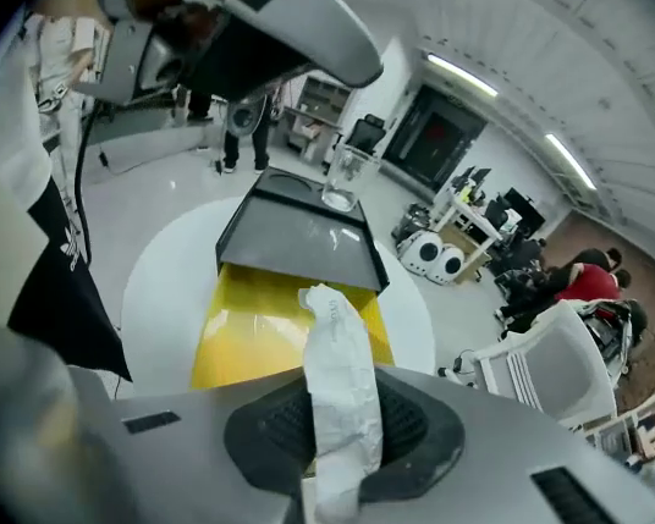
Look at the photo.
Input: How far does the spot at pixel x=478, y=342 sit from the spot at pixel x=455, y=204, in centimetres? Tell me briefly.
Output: Best guess: 134 centimetres.
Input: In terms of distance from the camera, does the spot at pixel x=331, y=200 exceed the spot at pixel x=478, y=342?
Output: No
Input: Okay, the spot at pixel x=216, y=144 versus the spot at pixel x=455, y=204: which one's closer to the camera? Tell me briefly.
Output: Pretty sure it's the spot at pixel x=455, y=204.
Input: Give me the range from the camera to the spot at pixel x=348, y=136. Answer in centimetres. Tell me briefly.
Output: I'd say 266 centimetres.
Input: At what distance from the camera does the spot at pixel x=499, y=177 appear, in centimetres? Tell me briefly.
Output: Around 292 centimetres.
